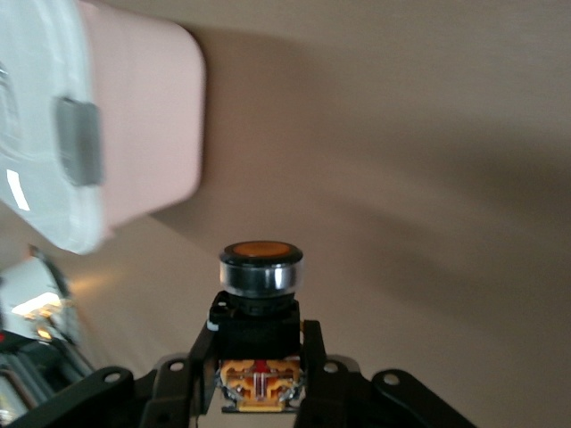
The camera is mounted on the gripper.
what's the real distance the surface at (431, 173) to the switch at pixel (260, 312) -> approx 18.5 centimeters
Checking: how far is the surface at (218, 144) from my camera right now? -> 38.5 centimeters, roughly.
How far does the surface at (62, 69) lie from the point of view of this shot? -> Maybe 22.7 centimeters.
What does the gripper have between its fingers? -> It is holding a small push-button-like part with a black body, a silver ring and an orange-brown top.
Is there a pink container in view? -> Yes, there is a pink container with a pale lid at the upper left.
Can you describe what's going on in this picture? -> A black two-fingered gripper holds a small button-like component over a plain beige-brown surface, with a pink container with a pale lid at the upper left and a blurry shiny object at the lower left.
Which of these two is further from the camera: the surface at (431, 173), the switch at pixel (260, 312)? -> Looks like the surface at (431, 173).
